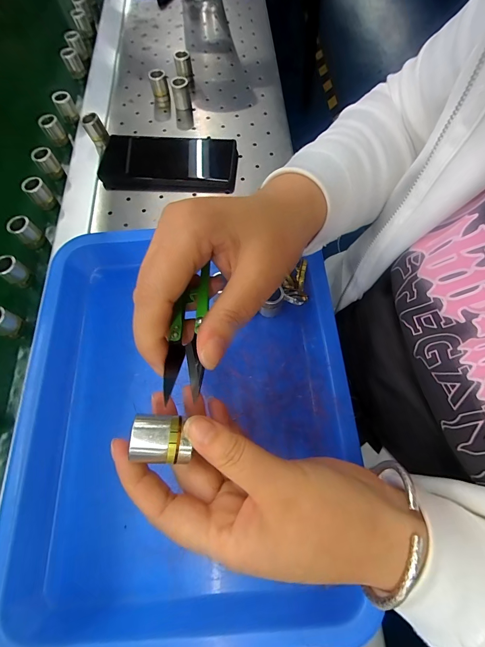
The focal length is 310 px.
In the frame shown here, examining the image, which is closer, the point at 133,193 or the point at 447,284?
the point at 447,284

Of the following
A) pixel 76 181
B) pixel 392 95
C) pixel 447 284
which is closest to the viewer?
pixel 447 284

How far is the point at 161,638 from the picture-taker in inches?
7.59

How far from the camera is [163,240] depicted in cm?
14.0

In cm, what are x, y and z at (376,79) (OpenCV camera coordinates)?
(72.6, -132.4, 168.1)

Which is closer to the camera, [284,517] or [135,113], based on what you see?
[284,517]

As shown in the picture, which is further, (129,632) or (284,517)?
(129,632)

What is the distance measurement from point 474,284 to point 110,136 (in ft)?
1.449

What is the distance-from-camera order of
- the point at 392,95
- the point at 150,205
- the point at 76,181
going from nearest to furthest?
the point at 392,95, the point at 150,205, the point at 76,181

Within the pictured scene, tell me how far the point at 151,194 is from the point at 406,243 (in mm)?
294

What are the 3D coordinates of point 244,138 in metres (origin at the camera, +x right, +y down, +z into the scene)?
(0.003, -0.240, 0.404)

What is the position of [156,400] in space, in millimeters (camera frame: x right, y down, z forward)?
(-48, 43, 173)

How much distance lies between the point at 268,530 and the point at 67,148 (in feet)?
1.648

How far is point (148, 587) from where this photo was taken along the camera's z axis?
22.7 centimetres

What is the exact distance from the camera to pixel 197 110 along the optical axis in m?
0.426

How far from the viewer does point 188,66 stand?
0.439m

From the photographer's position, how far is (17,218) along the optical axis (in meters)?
0.334

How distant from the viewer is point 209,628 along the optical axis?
19.6 centimetres

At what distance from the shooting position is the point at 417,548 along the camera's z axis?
136mm

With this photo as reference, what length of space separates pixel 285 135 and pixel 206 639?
482 mm

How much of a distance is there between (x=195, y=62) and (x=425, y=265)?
48.9 cm

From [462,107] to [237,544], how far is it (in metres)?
0.258

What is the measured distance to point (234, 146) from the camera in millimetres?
394
